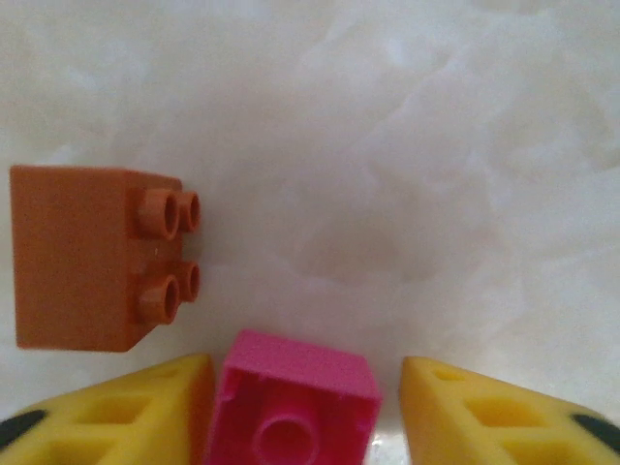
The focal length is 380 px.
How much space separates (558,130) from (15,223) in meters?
0.118

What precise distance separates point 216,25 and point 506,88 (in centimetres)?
7.2

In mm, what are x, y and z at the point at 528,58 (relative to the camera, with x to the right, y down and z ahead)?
(55, -43, 92)

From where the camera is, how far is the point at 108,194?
0.062 meters

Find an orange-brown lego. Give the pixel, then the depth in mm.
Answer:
[87, 257], 63 mm

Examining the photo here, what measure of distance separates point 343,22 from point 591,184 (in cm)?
7.3

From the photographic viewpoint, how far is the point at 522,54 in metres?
0.091

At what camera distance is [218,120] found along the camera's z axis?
0.303ft

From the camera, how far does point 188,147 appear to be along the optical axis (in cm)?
9.3

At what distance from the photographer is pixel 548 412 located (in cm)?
6.5

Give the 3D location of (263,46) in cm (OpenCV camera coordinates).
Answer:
(-0.9, -4.5, 9.1)

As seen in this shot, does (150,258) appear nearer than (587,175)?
Yes

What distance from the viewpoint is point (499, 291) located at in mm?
97

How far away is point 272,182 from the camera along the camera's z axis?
3.69 inches

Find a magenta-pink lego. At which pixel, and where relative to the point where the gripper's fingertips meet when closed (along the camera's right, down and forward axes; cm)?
(295, 407), offset (-0.2, 0.0, -1.7)

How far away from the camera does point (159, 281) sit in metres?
0.072
